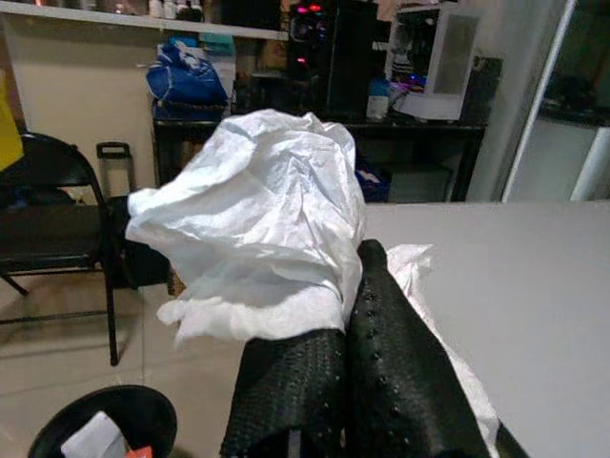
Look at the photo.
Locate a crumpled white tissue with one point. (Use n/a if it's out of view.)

<268, 218>

